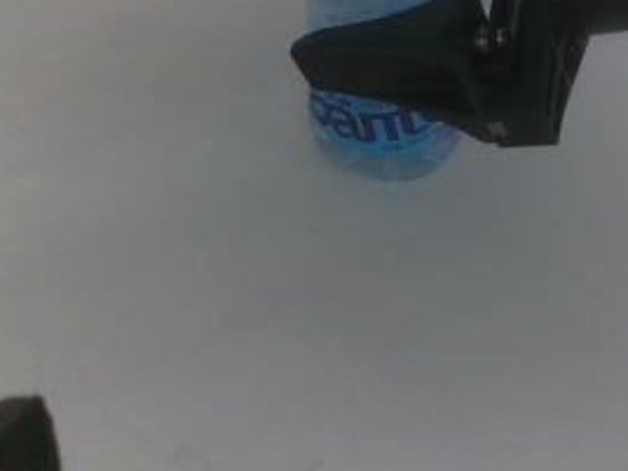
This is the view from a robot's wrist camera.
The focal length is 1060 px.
Q: Does the camera see pixel (558, 22) at a greater distance than pixel (551, 331)?
A: No.
Q: Judging from the image, how far is pixel (362, 186) from pixel (479, 104), in centimetres?
A: 12.7 cm.
Q: Nearer to camera: pixel (479, 104), or pixel (17, 387)?
A: Pixel (479, 104).
Q: What's the depth to pixel (362, 186), in centimetres?
A: 43.5 cm.
Q: Please tell me the depth of pixel (265, 258) as seen from the camera. Use centimetres.
A: 41.6 cm.
Q: How far from pixel (186, 179) is pixel (17, 387), in centimetres?
A: 10.9 cm.
Q: Looking at this photo, what's the depth of pixel (186, 179), in centimetres?
A: 44.3 cm.
